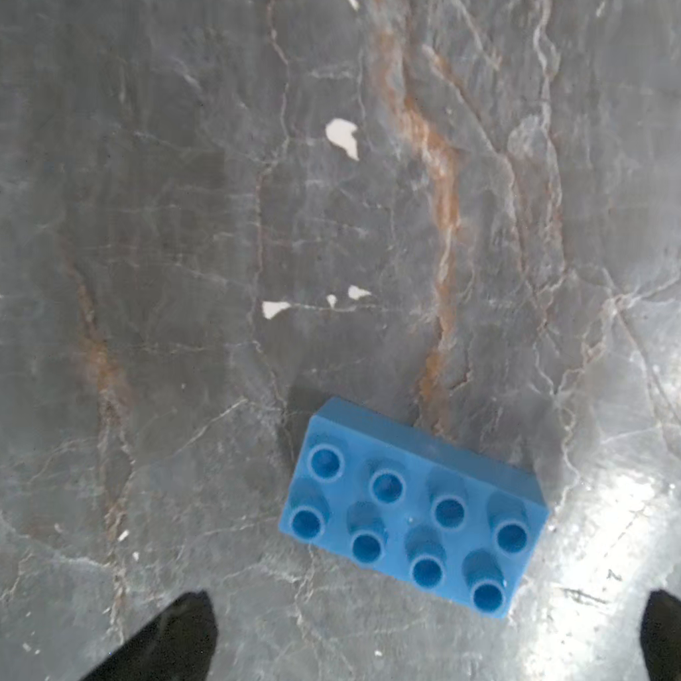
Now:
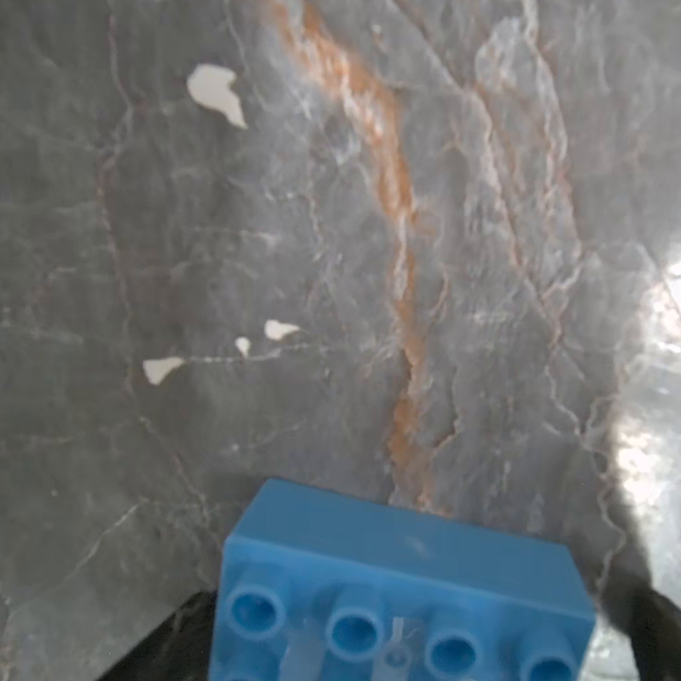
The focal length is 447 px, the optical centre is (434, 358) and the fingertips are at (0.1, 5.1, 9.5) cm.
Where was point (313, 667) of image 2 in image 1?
[356, 511]
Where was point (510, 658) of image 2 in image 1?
[487, 524]
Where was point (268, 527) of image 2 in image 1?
[338, 416]
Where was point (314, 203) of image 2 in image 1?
[394, 213]
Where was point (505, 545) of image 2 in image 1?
[492, 464]
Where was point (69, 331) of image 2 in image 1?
[218, 275]
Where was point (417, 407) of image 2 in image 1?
[443, 359]
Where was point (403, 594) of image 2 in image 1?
[422, 470]
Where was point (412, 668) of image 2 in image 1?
[421, 527]
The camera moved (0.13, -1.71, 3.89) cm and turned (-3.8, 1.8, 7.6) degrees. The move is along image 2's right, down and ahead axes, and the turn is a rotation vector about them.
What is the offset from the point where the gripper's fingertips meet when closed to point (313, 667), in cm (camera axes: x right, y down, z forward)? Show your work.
In image 1: (356, 511)
Lens distortion: small
Corrected for the turn = (356, 511) rotated by (3.8, -1.8, -7.6) degrees = (362, 489)
Disparity in y = 489 - 667 = -178 px
Pixels from centre = 489 - 358 = 131 px
Depth = (focal length × move down - pixels from centre × move ahead) / disparity = (447 × (-1.71) - 131 × 3.89) / (-178) = (-764.37 - 509.59) / (-178) = -1273.96 / (-178) = 7.2 cm
Right of the camera ≈ -1.9 cm
Down from the camera ≈ 4.6 cm
From the fingertips = (right, down, depth) - fingertips = (-1.9, 4.6, 7.2) - (0.1, 5.1, 9.5) = (-2.0, -0.5, -2.3) cm
Between the fingers? maybe
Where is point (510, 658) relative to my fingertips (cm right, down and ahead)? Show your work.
In image 1: (487, 524)
Lens distortion: small
Corrected for the turn = (487, 524) rotated by (3.8, -1.8, -7.6) degrees = (491, 483)
Disparity in y = 483 - 658 = -175 px
Pixels from centre = 483 - 358 = 125 px
Depth = (focal length × move down - pixels from centre × move ahead) / disparity = (447 × (-1.71) - 125 × 3.89) / (-175) = (-764.37 - 486.25) / (-175) = -1250.62 / (-175) = 7.1 cm
Right of the camera ≈ 1.2 cm
Down from the camera ≈ 4.5 cm
From the fingertips = (right, down, depth) - fingertips = (1.2, 4.5, 7.1) - (0.1, 5.1, 9.5) = (1.1, -0.6, -2.4) cm
Between the fingers? maybe
